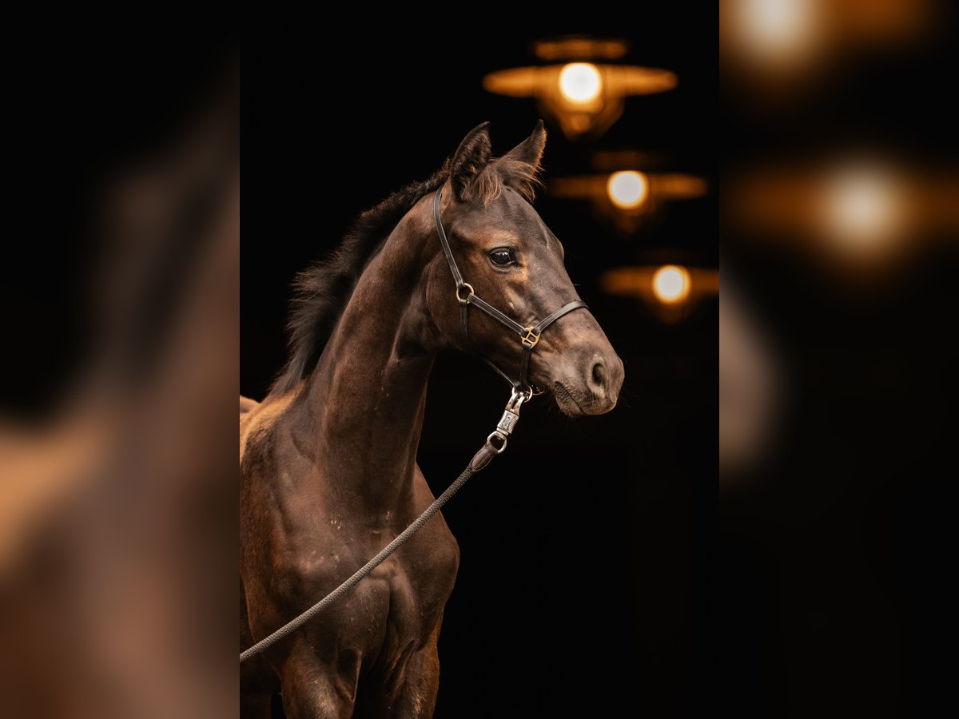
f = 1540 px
Depth to the lead rope located at [412, 528], please.
=> 2.98 meters.
